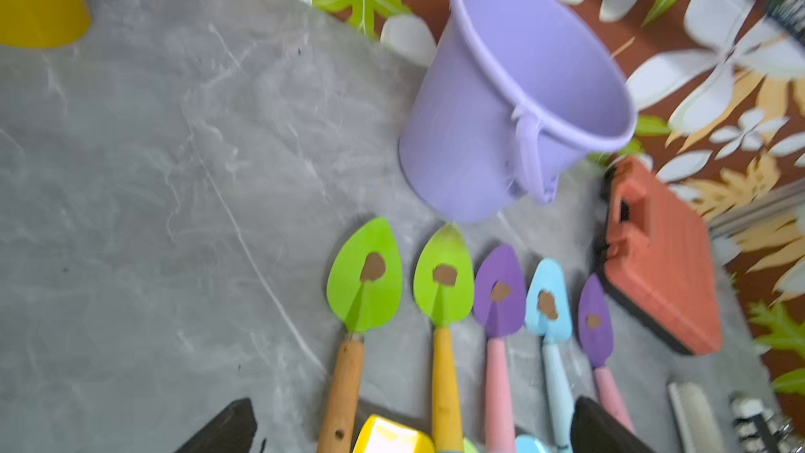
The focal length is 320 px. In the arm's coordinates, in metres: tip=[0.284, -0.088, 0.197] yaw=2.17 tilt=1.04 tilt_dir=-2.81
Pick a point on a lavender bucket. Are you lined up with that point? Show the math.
Lavender bucket: at (515, 100)
Going straight down, the gripper lands at: (305, 426)
Error right in the picture ≈ 0.091 m
Error up in the picture ≈ 0.191 m
Picture right, in the arm's axes = (cos(yaw), sin(yaw)) = (cos(2.17), sin(2.17)) = (-0.564, 0.826)
Picture up, in the arm's axes = (-sin(yaw), cos(yaw)) = (-0.826, -0.564)
Move = error right × picture right + error up × picture up = 0.091 × (-0.564, 0.826) + 0.191 × (-0.826, -0.564) = (-0.209, -0.033) m
Target = tip + move = (0.284, -0.088) + (-0.209, -0.033) = (0.075, -0.121) m
Distance to move = √((-0.209)² + (-0.033)²) = 0.212 m
Lined up (within 0.02 m)? 0.212 ≥ 0.02, so no
